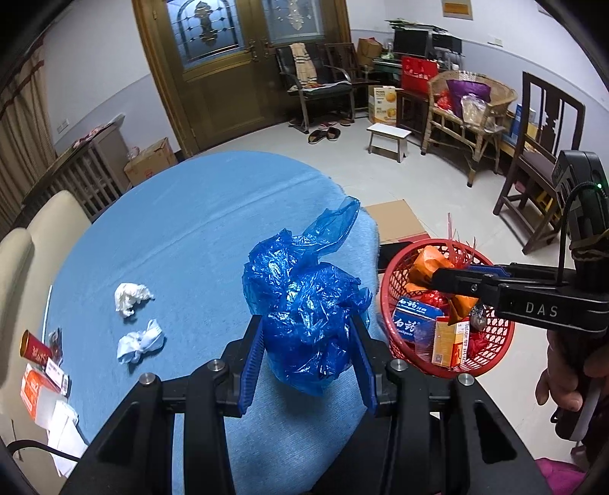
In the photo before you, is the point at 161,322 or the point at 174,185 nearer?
the point at 161,322

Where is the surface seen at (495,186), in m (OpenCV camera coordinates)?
(1.443, -0.558, 1.241)

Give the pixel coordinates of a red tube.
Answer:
(36, 348)

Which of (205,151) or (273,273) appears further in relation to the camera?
(205,151)

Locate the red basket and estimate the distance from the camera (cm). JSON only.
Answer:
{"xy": [491, 362], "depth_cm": 21.7}

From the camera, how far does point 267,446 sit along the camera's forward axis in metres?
0.172

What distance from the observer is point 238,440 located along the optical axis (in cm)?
17.7

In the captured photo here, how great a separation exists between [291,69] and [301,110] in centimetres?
54.8

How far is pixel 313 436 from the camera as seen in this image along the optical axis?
175 mm

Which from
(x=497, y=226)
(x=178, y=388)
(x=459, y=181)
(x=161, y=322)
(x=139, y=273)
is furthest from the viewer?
(x=459, y=181)

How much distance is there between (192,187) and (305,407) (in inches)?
20.20

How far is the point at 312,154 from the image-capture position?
1744 millimetres

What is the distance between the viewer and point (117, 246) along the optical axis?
0.413 meters

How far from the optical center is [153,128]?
1769mm

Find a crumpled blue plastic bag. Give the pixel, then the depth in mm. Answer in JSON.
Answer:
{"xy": [305, 305], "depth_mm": 110}

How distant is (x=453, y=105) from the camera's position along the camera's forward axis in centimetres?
112.7

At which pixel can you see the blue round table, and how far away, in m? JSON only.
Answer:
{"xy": [183, 236], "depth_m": 0.382}

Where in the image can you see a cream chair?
(42, 225)

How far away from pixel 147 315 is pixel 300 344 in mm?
302

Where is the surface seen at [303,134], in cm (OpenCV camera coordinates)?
(0.1, -124.0, 205.2)

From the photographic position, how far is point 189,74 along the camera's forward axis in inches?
61.88

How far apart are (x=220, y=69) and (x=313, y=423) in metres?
2.723
